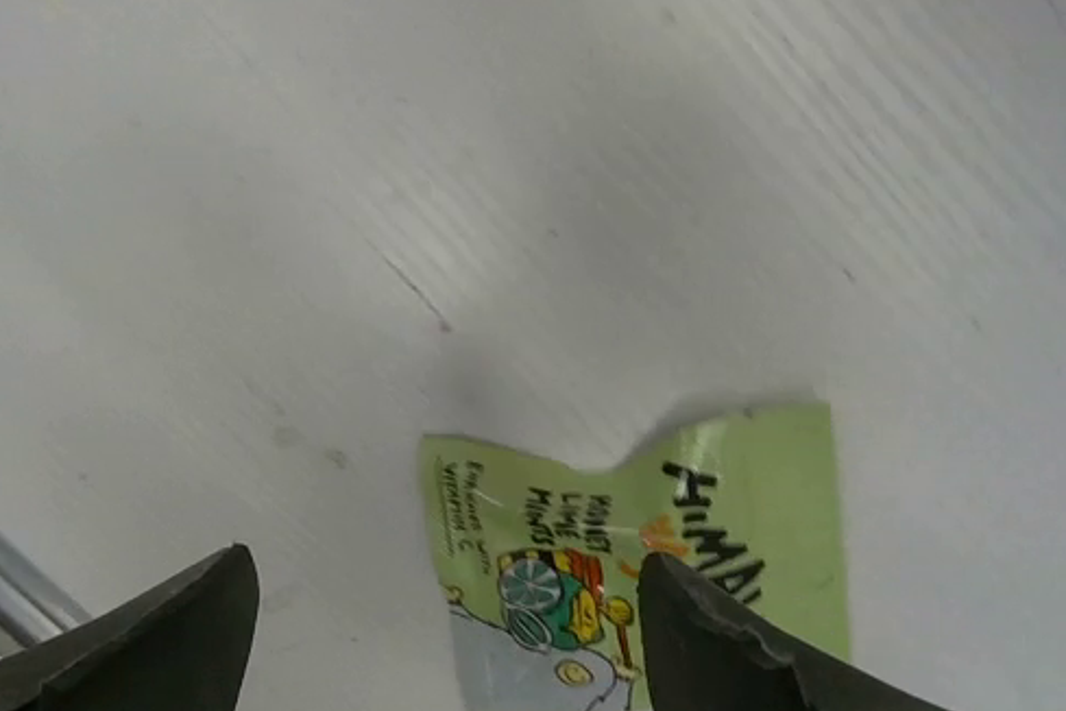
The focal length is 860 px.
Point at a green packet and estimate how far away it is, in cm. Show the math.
Position in the image: (541, 541)
Edges: (442, 582), (841, 548)
Size in pixels = sqrt((841 - 442)^2 + (582 - 548)^2) = 400 px
Physical size: about 10.2 cm
Depth = focal length * physical size / size in pixels = 860 * 10.2 / 400 = 21.9 cm
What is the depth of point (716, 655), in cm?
10.6
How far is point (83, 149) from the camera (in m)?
0.210
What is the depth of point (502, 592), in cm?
22.7
